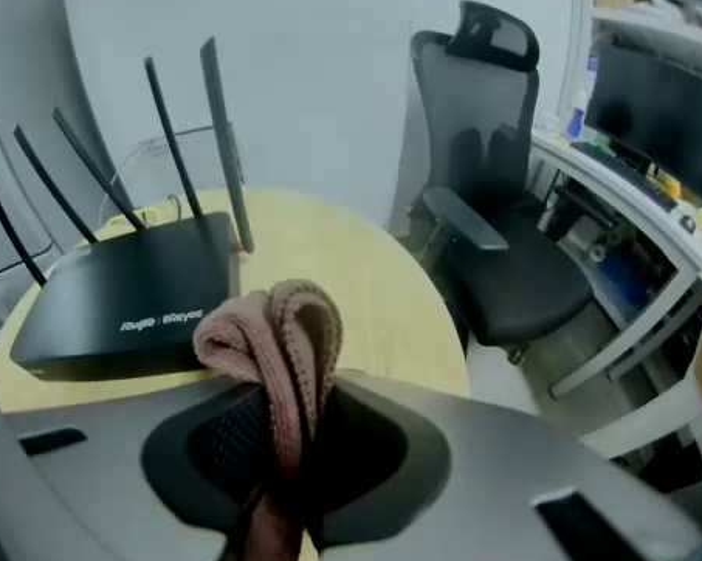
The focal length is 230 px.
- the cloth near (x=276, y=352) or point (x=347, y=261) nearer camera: The cloth near (x=276, y=352)
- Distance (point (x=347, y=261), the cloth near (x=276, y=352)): 8 inches
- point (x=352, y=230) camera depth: 12 inches
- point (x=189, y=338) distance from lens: 5 inches
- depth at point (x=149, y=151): 17 inches
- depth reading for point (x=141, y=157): 17 inches
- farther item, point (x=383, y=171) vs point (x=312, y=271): Point (x=383, y=171)
